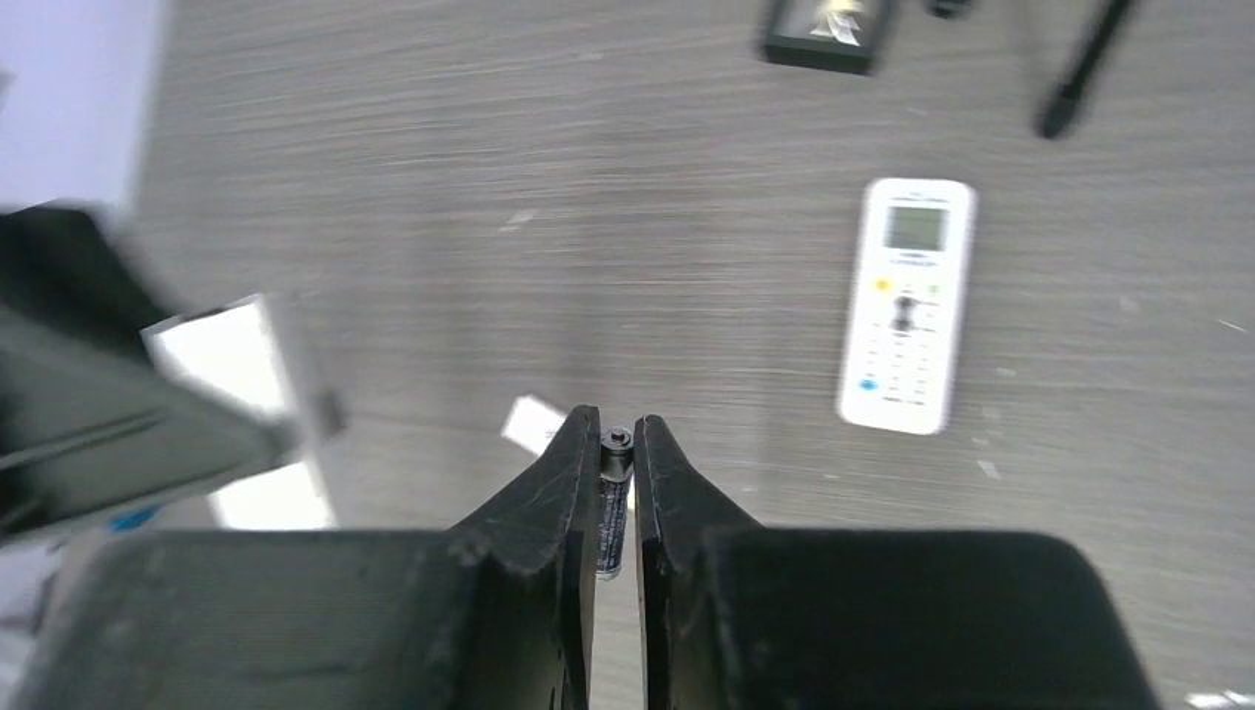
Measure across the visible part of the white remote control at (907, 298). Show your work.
True span ≈ 13.1 cm
Endpoints: (890, 429), (924, 180)
Apparent span = √((924 − 890)² + (429 − 180)²) = 251 px
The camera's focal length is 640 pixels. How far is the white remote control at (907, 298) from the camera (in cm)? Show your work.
Depth = focal length × true span ÷ apparent span = 640 × 13.1 ÷ 251 = 33.4 cm
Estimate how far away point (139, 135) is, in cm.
61.4
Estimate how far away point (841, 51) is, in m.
0.364
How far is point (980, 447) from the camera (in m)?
0.326
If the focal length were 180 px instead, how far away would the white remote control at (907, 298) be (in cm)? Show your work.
Depth = focal length × true span ÷ apparent span = 180 × 13.1 ÷ 251 = 9.4 cm
